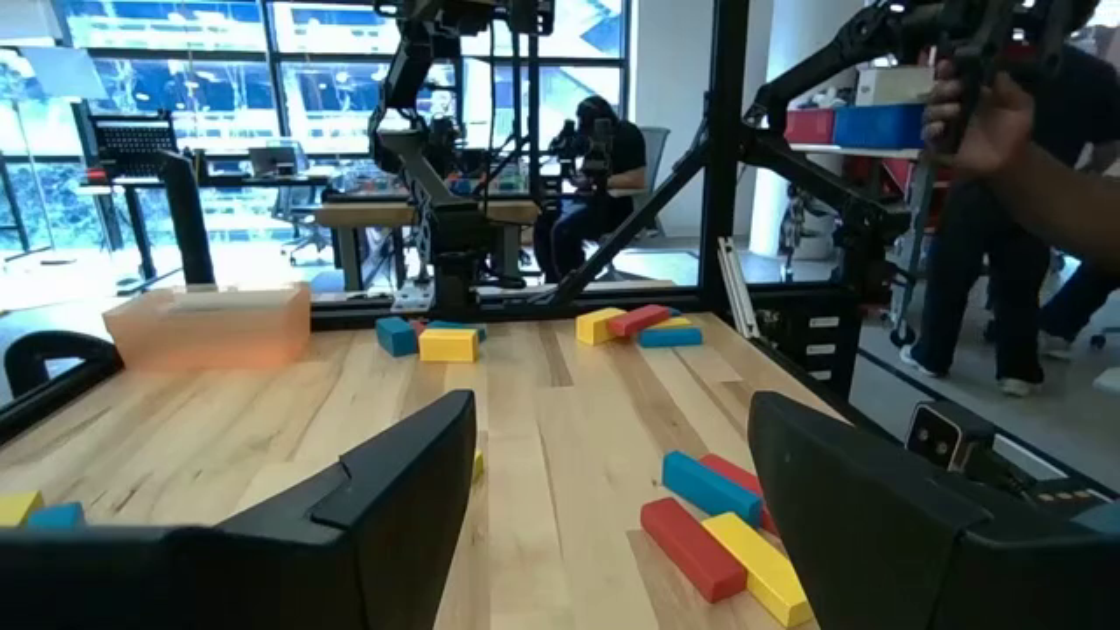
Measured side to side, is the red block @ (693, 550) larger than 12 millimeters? Yes.
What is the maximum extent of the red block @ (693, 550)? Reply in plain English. The maximum extent of the red block @ (693, 550) is roughly 72 millimeters.
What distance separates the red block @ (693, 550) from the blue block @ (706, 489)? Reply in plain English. The distance from the red block @ (693, 550) to the blue block @ (706, 489) is 60 millimeters.
